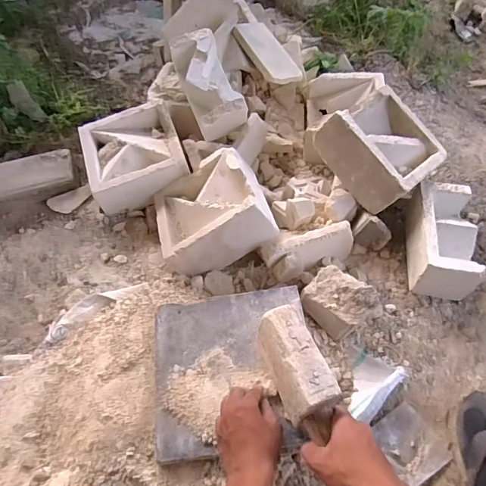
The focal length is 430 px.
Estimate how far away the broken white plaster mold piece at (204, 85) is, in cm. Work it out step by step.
Endpoints: (187, 33), (230, 133)
Physical size ≈ 23.4 cm
Size in the image = √((230 − 187)² + (133 − 33)²) = 109 px
Distance from the camera = focal length × physical size / size in the image = 430 × 23.4 / 109 = 92.3 cm
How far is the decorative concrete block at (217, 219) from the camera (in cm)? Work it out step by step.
Endpoints: (161, 250), (262, 190)
Physical size ≈ 23.3 cm
Size in the image = √((262 − 161)² + (250 − 190)²) = 117 px
Distance from the camera = focal length × physical size / size in the image = 430 × 23.3 / 117 = 85.6 cm
